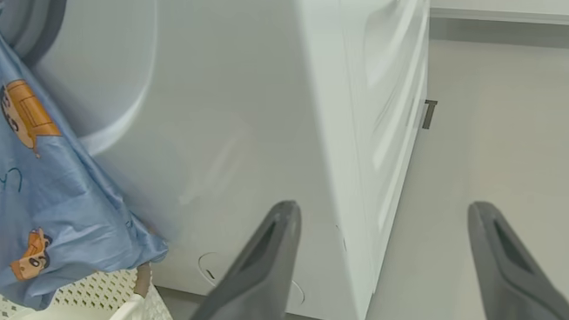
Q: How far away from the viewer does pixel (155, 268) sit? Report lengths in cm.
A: Close to 49.5 cm.
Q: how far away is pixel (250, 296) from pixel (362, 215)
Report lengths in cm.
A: It comes to 31.7 cm.
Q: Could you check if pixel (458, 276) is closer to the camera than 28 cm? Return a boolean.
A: false
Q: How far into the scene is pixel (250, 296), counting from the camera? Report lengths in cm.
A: The depth is 8.0 cm.
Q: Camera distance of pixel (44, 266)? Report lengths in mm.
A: Approximately 350 mm.
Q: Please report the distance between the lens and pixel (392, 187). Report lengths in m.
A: 0.537 m, roughly.
